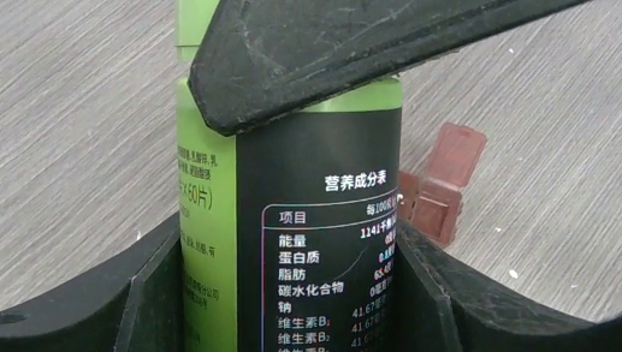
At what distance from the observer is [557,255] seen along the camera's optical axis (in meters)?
0.339

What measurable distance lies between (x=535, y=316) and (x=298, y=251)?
0.042m

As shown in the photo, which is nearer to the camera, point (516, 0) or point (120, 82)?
point (516, 0)

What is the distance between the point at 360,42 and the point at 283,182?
0.098 feet

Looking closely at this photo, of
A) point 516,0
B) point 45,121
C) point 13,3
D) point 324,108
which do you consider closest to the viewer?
point 516,0

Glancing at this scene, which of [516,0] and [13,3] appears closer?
[516,0]

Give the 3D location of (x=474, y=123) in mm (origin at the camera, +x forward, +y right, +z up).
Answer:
(375, 117, 38)

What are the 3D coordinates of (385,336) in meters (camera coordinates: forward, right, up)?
(0.116, 0.016, -0.035)

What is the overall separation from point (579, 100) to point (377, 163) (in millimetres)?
341

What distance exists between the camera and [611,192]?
0.356 metres

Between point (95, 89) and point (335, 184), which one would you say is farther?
point (95, 89)

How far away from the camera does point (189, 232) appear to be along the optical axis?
0.356ft

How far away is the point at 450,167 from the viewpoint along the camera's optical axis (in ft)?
1.073

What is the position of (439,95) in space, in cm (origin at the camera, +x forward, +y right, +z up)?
(38.3, 9.4, 5.9)

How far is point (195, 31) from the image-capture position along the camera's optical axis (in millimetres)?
98

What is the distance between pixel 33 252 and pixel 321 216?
29.6 cm

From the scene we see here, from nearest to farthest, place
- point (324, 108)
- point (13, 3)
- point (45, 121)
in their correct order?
point (324, 108), point (45, 121), point (13, 3)

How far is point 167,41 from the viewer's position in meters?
0.395

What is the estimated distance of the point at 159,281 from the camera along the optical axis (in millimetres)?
102

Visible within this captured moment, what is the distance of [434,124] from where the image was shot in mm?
374

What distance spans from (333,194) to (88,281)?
0.047 metres

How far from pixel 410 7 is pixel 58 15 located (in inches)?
15.88

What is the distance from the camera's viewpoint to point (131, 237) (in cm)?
33.5
